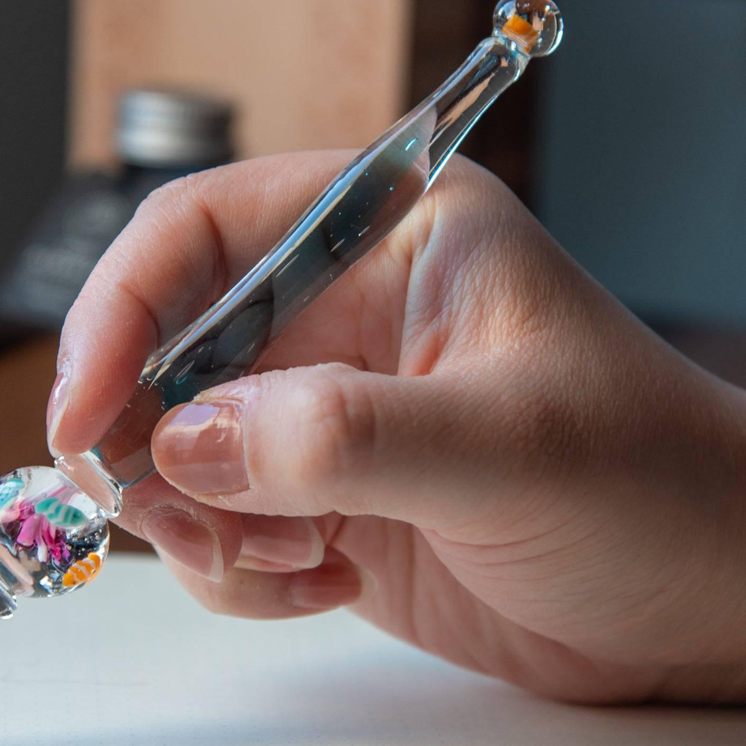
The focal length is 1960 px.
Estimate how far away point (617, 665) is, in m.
0.304
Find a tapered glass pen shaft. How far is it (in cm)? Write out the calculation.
Pixel: (316, 246)
Edges: (82, 488), (554, 8)
Span in pixels = √((554 - 82)² + (488 - 8)²) = 673 px
Physical span ≈ 9.6 cm
Distance from the camera = focal length × physical span / span in pixels = 1960 × 9.6 / 673 = 28.0 cm
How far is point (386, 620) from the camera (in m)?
0.326
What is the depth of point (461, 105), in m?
0.277
